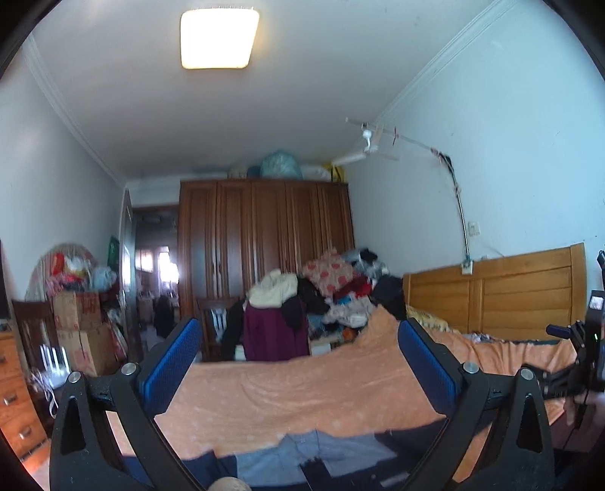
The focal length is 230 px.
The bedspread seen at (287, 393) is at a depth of 3.1 ft.
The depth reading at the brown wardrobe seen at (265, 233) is 7.7 ft.
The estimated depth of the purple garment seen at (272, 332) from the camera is 5.5 ft.
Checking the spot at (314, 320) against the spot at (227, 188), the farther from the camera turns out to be the spot at (227, 188).
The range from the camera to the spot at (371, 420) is 2.1 ft.
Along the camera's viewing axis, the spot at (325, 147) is 8.1 ft out.
